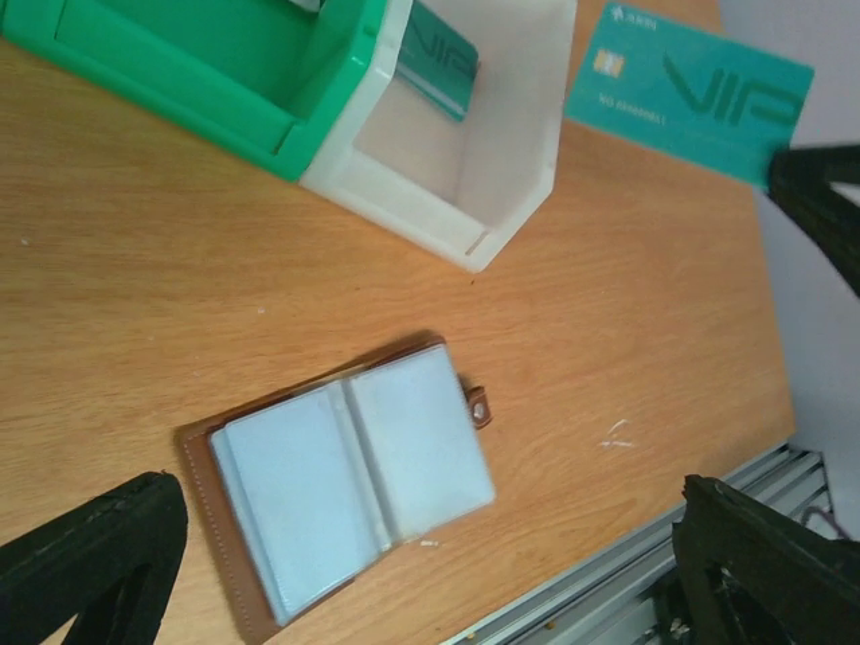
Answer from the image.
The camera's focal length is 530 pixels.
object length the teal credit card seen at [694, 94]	83 mm.
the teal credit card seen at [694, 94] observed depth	203 mm.
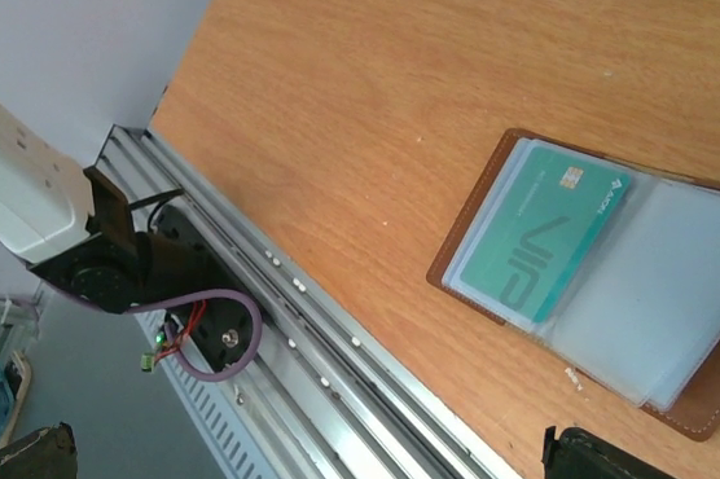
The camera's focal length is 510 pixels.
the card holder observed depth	215 mm.
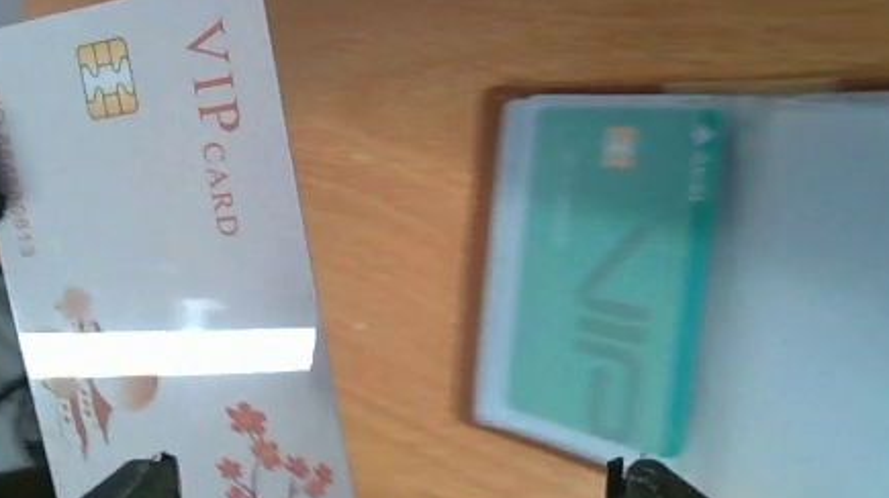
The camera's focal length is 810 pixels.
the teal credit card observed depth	205 mm.
